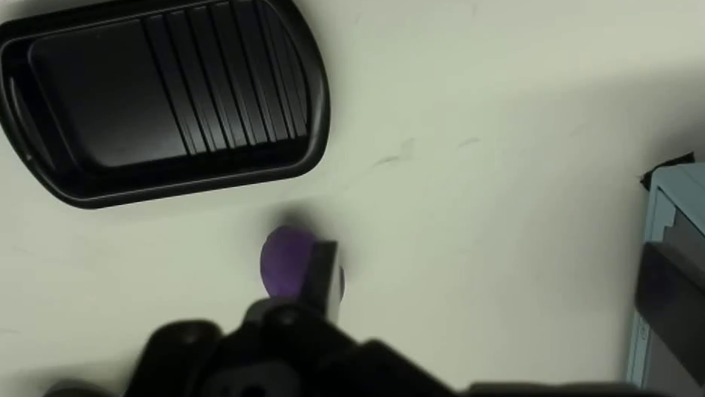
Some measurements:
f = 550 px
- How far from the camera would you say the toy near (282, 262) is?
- 44.9 cm.
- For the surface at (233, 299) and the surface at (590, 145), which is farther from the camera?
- The surface at (233, 299).
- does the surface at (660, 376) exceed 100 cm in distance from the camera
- No.
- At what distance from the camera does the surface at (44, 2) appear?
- 42.4 cm.
